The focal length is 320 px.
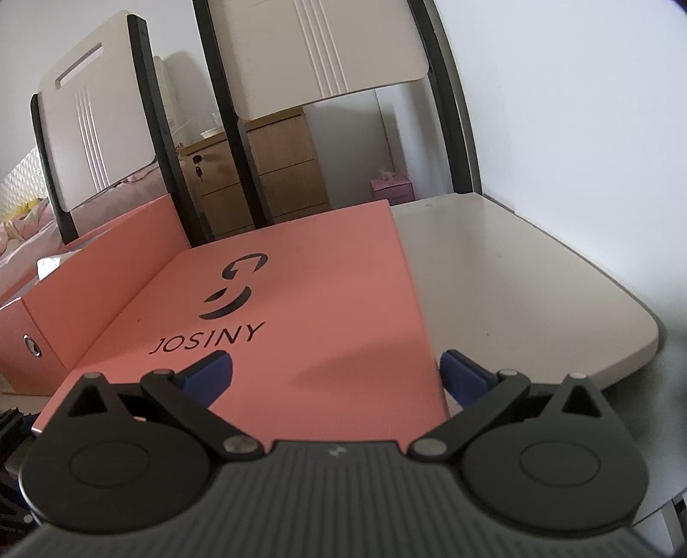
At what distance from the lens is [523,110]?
258 millimetres

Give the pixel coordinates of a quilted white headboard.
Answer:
(17, 185)

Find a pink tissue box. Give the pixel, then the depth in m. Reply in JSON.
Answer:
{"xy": [392, 189], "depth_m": 1.081}

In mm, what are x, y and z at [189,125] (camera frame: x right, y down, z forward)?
(-620, -657, 1172)

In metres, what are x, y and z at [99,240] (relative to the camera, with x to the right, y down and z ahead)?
(-0.267, -0.042, 0.294)

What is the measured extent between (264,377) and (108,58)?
0.635 m

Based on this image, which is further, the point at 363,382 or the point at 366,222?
the point at 366,222

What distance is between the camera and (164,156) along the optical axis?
45.5cm

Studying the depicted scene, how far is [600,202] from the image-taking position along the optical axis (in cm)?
18.9

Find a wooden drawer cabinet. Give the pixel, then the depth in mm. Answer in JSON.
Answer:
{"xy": [279, 168], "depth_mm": 931}

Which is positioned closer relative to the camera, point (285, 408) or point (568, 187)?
point (285, 408)

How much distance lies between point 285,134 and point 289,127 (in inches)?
0.92

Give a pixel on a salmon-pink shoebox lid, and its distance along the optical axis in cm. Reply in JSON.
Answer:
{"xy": [309, 301], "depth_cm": 20.2}

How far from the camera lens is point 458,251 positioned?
0.987ft

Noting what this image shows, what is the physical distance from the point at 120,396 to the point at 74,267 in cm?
28.0

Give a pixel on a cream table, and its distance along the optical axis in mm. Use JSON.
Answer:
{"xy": [537, 292], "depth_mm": 210}

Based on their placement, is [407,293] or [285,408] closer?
[285,408]

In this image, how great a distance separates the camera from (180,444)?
53 millimetres

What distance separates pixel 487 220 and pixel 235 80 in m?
0.405

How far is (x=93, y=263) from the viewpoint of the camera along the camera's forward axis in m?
0.281

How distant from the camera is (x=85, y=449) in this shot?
4.3cm

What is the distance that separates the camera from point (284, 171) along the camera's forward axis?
3.082ft
